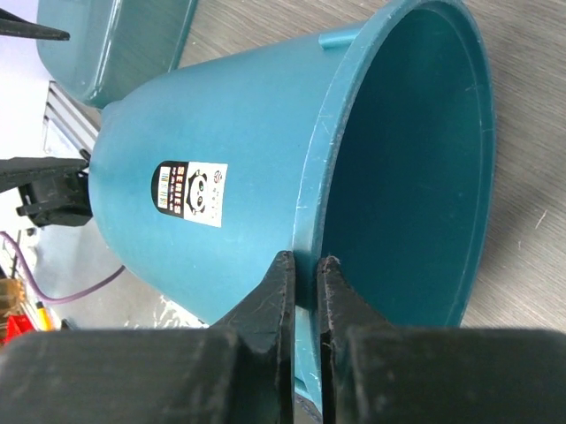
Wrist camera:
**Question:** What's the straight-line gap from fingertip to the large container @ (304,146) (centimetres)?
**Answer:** Approx. 4.5 centimetres.

